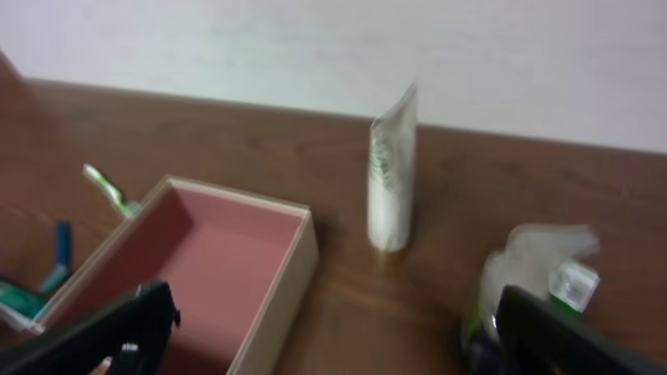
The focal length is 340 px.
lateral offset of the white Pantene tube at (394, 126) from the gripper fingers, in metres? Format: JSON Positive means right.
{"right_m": 0.051}
